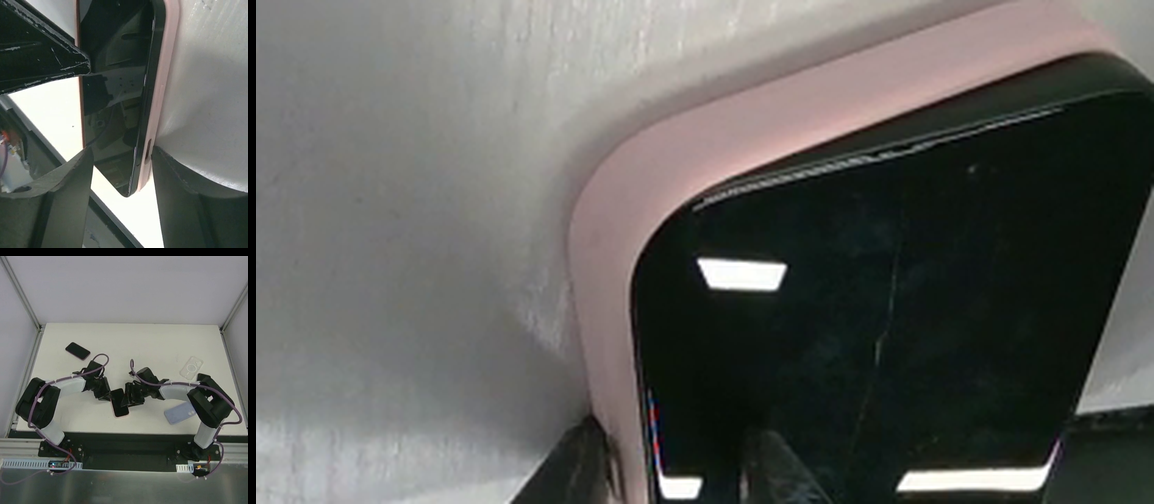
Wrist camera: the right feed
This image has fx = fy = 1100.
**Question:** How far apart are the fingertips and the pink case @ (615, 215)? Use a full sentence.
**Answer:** The distance separating the pink case @ (615, 215) from the fingertips is 4.4 cm.

